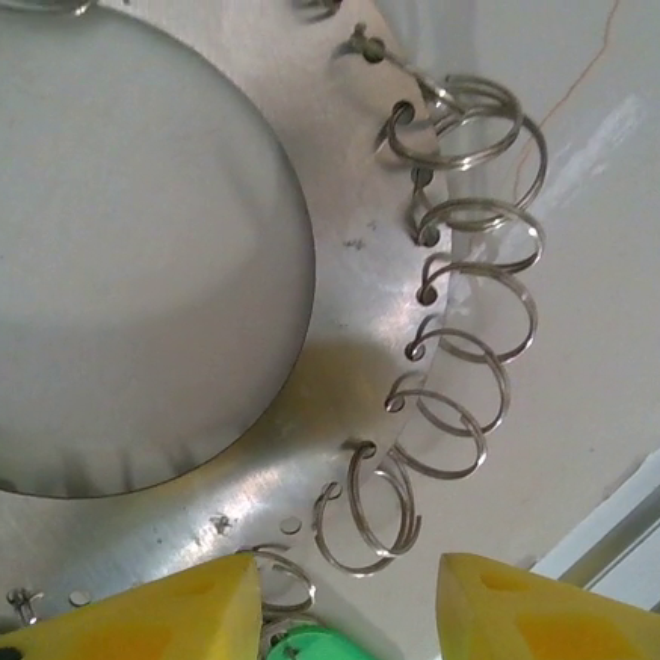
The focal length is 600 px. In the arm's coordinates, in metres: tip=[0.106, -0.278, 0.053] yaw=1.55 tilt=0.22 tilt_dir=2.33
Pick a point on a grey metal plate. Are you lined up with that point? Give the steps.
Grey metal plate: pixel (326, 101)
Spot straight below the gripper: (321, 471)
Offset right in the picture: about 0.002 m
Offset up in the picture: about 0.074 m
Picture right, in the arm's axes = (cos(yaw), sin(yaw)) = (cos(1.55), sin(1.55)) = (0.021, 1.000)
Picture up, in the arm's axes = (-sin(yaw), cos(yaw)) = (-1.000, 0.021)
Move = offset right * picture right + offset up * picture up = 0.002 * (0.021, 1.000) + 0.074 * (-1.000, 0.021) = (-0.074, 0.004) m
Goal = tip + move = (0.106, -0.278) + (-0.074, 0.004) = (0.032, -0.274) m
Distance to move = sqrt((-0.074)^2 + 0.004^2) = 0.074 m
Lined up (within 0.02 m)? 0.074 >= 0.02, so no
